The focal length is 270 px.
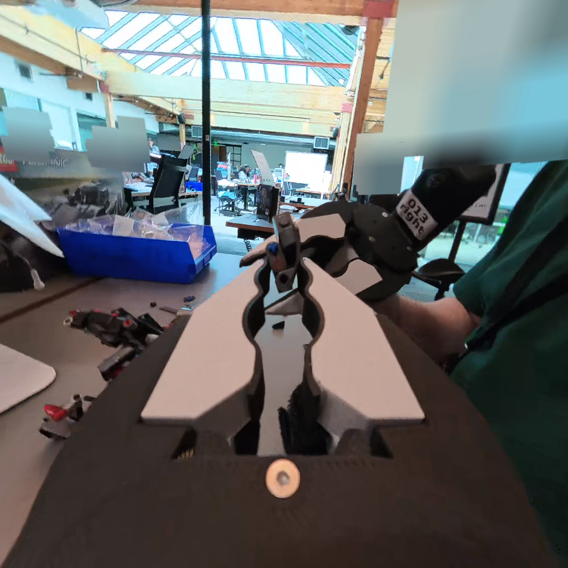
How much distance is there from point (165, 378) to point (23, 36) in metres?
7.786

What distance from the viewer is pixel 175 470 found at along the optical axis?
4.9 centimetres

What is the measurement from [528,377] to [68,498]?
0.972ft

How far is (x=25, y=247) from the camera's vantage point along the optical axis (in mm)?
522

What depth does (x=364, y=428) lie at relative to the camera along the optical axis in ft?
0.201

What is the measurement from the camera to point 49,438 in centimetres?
25.4

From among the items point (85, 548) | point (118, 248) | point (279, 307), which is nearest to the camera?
point (85, 548)

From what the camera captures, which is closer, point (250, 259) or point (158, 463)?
point (158, 463)

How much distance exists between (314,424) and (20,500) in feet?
0.783

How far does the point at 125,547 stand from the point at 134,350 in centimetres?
31.5

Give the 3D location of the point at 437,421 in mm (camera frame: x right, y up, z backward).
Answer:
(35, -31, -62)

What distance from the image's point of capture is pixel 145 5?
143.73 inches

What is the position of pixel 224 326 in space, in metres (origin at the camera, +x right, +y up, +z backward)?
(-0.019, -0.014, -0.089)

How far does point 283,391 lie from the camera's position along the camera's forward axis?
1.116 ft

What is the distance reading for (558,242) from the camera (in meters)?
0.241

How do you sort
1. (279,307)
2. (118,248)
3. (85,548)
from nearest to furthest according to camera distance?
(85,548)
(279,307)
(118,248)

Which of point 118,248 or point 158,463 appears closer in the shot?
point 158,463

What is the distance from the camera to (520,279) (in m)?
0.265

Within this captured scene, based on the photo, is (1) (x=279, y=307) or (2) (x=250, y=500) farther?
(1) (x=279, y=307)

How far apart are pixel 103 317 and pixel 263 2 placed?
478.0cm

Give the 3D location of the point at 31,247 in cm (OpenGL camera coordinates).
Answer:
(-48.8, 6.8, -53.1)

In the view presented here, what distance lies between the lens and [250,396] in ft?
0.227

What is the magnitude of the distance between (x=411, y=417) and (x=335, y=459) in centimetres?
2.3
